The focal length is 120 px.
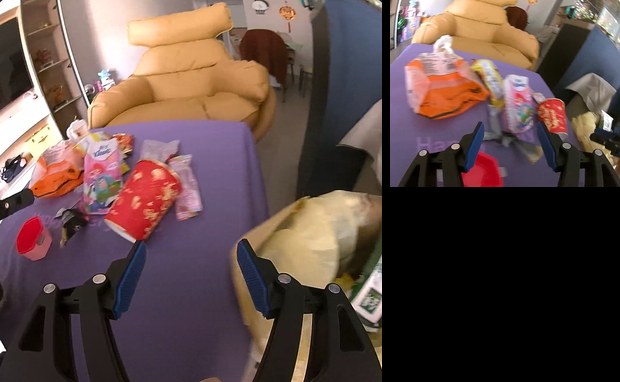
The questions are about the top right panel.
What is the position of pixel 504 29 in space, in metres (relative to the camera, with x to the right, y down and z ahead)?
(-0.010, -0.481, 0.781)

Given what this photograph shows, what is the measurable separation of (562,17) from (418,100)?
398.6cm

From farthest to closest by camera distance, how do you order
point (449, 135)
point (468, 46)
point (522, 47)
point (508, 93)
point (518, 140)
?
point (522, 47) → point (468, 46) → point (508, 93) → point (518, 140) → point (449, 135)

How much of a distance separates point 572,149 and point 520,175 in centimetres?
12.8

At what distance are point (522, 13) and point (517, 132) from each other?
83.13 inches

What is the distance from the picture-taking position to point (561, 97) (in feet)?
2.409

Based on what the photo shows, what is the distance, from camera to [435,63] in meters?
0.192

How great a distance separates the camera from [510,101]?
0.210 m

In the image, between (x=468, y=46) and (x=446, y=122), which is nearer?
(x=446, y=122)

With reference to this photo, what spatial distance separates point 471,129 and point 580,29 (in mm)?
804

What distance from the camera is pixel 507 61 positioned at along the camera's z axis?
0.599m

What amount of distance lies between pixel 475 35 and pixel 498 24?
249 millimetres

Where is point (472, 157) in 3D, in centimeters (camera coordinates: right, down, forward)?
(-2.4, 4.6, 7.3)

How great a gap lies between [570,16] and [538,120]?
0.955 meters

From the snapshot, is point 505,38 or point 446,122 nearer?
point 446,122

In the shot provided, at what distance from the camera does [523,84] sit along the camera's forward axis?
23.9cm

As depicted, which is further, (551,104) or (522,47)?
(522,47)

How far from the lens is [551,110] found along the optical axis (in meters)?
0.231

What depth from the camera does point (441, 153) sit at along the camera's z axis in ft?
0.232

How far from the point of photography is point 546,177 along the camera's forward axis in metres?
0.159

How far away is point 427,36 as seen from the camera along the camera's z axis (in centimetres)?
37.8

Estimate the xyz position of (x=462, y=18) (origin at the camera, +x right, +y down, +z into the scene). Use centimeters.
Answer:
(-34.7, -60.1, 73.5)

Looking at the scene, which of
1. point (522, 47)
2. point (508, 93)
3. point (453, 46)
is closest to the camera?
point (508, 93)
